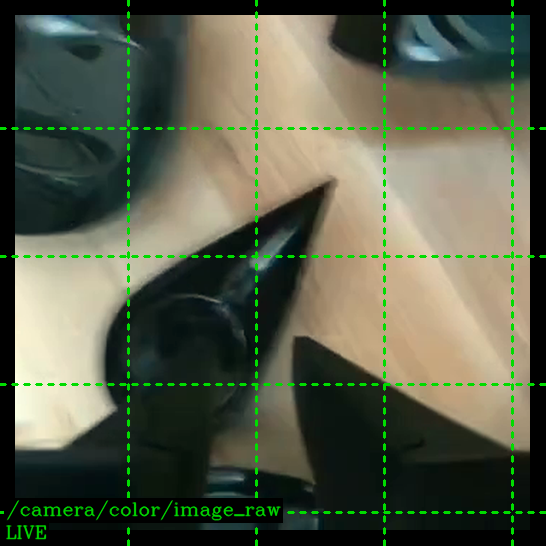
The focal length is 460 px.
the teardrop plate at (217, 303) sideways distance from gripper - 8 millimetres left
